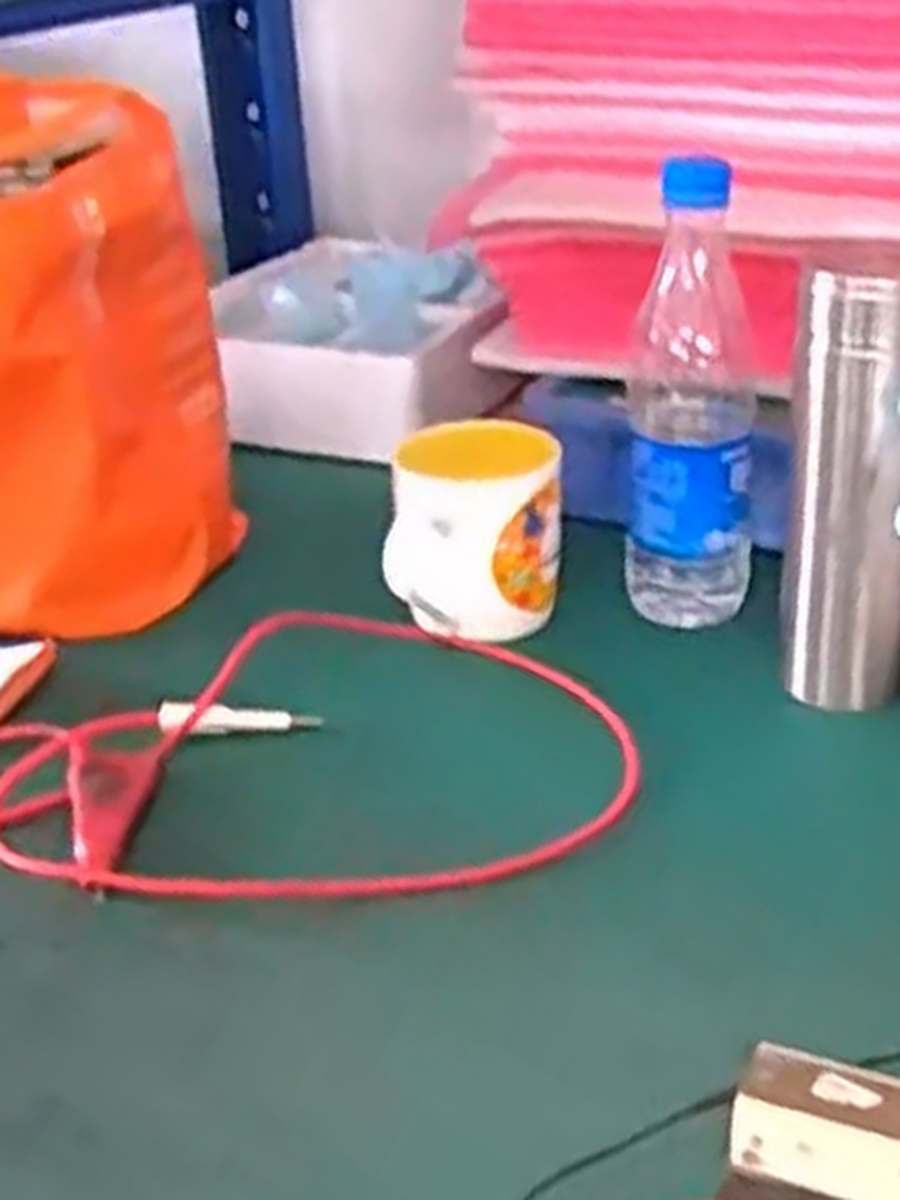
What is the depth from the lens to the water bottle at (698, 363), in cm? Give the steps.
Edges: (695, 156), (686, 629)
Physical size parallel to the image plane ≈ 23.3 cm
Size in pixels = √((695 - 686)² + (629 - 156)²) = 473 px
Focal length ≈ 1560 px
Distance = focal length × physical size / size in pixels = 1560 × 23.3 / 473 = 76.8 cm
